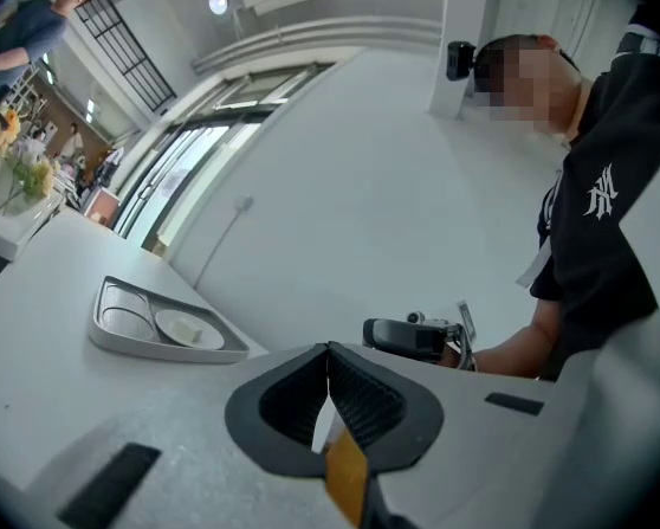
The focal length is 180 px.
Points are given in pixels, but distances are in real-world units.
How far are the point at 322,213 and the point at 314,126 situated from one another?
765 millimetres

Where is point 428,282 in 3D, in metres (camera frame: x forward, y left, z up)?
(0.647, -0.382, -0.071)

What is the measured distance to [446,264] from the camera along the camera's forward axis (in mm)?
655

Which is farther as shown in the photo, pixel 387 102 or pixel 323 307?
pixel 387 102

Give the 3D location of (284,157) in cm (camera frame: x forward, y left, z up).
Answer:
(96.6, 27.5, 65.3)

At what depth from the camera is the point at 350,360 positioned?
94mm

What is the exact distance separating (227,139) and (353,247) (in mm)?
2220

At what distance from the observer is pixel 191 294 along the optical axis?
0.592 meters

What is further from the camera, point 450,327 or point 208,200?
point 208,200

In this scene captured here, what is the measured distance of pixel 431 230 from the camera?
70.6cm

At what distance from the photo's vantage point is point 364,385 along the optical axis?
7.9 centimetres

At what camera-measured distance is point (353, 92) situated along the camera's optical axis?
3.767 feet

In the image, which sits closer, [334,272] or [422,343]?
[422,343]

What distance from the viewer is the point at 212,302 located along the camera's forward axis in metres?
0.740

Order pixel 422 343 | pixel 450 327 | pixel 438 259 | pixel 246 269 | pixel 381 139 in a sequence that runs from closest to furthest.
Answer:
pixel 422 343
pixel 450 327
pixel 438 259
pixel 246 269
pixel 381 139

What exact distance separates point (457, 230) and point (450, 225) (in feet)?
0.123

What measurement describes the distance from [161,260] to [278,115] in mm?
1358

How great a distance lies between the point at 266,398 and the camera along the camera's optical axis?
63 mm

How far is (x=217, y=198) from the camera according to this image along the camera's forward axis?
0.945 metres

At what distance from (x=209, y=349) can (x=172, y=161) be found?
304.4 cm

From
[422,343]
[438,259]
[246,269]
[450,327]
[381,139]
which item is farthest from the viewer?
[381,139]

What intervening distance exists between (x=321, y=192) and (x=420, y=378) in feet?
2.877

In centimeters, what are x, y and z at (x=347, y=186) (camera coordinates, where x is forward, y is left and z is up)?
(83.0, -8.7, 38.4)
